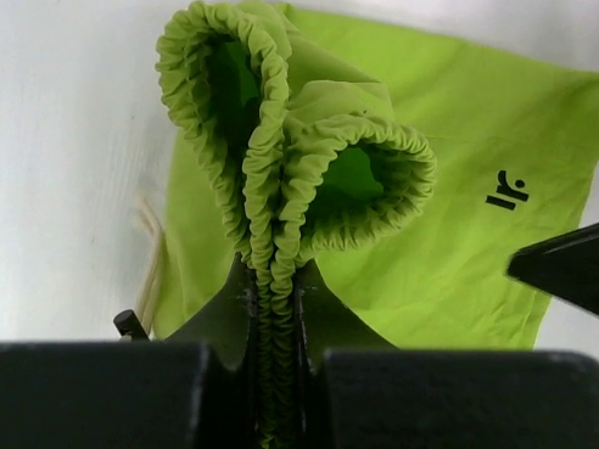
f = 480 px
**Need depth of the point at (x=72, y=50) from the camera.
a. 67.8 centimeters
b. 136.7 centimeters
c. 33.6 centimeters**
c.

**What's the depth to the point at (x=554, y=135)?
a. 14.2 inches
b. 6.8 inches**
a.

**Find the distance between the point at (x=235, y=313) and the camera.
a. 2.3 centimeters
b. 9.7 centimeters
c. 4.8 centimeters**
b.

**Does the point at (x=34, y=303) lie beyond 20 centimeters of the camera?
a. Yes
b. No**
a.

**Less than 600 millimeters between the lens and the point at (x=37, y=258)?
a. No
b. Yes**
b.

